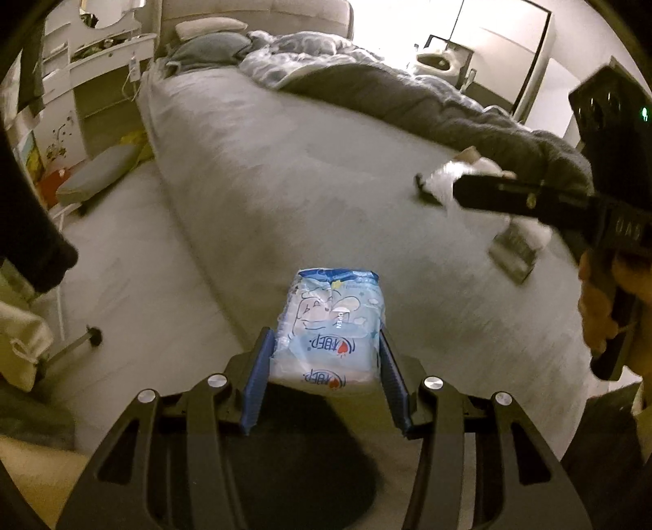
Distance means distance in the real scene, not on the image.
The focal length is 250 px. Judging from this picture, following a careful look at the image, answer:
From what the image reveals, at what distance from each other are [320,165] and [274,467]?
0.471m

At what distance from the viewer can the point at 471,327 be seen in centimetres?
16.7

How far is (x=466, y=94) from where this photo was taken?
1466 mm

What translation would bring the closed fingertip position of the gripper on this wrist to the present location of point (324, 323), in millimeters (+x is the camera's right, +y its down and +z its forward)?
(0, -8, -7)

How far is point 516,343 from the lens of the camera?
0.519 ft

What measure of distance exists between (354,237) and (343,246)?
0.012 meters

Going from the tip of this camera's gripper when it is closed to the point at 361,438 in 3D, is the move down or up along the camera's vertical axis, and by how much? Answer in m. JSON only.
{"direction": "down", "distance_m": 0.149}

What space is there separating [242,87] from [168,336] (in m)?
0.631

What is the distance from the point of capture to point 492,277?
0.197 metres

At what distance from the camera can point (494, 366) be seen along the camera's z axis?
149 mm

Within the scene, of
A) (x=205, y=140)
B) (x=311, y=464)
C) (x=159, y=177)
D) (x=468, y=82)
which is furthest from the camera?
(x=468, y=82)

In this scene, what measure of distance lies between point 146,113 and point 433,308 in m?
1.250

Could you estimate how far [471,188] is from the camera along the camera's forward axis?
99 millimetres

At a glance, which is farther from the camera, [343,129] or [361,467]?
[343,129]

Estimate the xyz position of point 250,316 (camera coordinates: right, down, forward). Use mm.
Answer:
(-102, 64, 332)

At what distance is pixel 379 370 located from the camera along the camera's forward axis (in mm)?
109

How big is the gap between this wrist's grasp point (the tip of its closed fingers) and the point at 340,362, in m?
0.025

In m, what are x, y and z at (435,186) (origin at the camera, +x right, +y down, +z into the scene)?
(0.074, -0.056, 0.150)

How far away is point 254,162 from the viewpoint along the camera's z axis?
0.274m

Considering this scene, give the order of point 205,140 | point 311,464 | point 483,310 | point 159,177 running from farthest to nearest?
1. point 159,177
2. point 205,140
3. point 311,464
4. point 483,310

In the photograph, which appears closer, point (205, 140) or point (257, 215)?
point (257, 215)

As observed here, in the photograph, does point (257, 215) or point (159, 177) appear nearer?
point (257, 215)

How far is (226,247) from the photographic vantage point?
32.7cm

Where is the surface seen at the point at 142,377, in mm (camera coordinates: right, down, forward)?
(-432, 254, 438)

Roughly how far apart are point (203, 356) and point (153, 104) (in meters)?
0.927

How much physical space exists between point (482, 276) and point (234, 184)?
291 millimetres

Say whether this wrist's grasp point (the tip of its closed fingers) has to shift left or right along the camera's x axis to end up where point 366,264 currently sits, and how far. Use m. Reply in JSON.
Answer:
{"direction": "right", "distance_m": 0.034}
